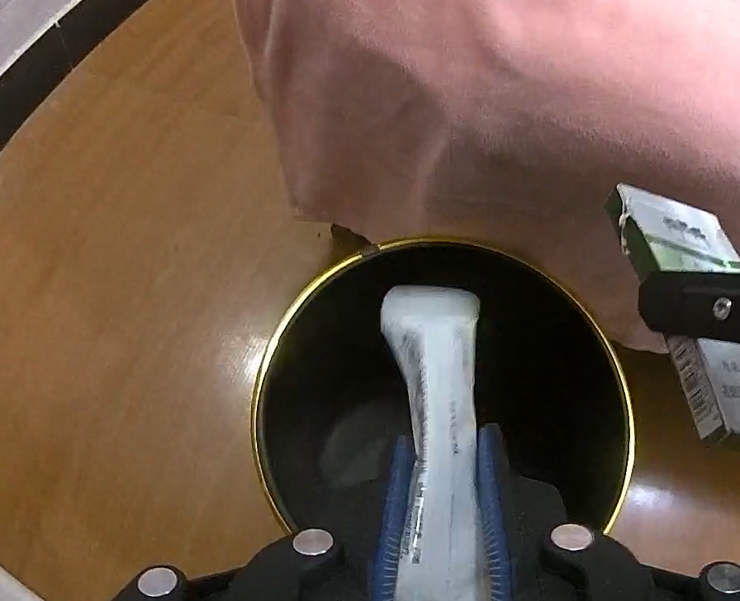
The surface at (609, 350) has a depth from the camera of 332 millimeters.
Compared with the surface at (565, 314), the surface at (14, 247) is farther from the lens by 236 millimeters.
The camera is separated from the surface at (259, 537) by 494 millimeters.
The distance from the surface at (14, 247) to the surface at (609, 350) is 739 millimeters.
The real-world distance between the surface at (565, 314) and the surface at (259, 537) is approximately 385 millimeters.
